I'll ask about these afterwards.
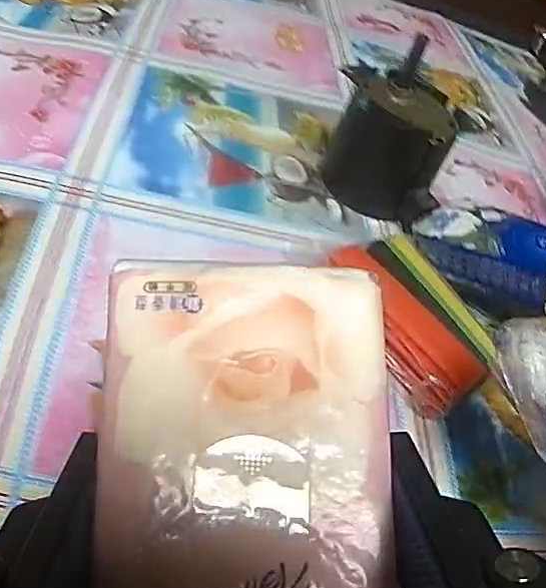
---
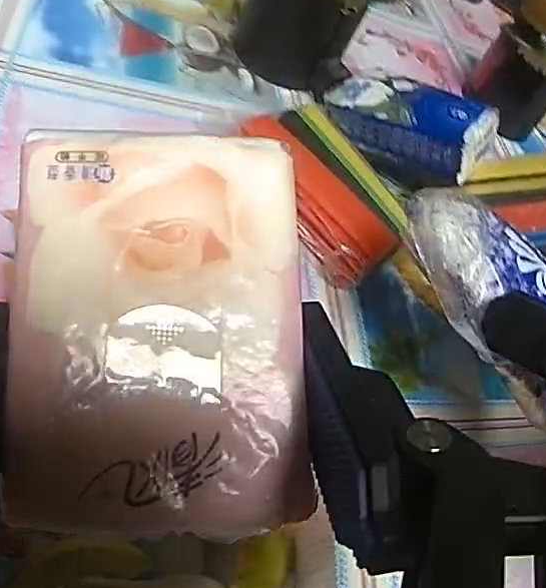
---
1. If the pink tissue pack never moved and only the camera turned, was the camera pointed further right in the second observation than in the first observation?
yes
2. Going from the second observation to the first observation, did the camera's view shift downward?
no
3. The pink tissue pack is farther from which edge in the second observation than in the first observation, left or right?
right
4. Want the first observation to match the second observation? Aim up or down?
down
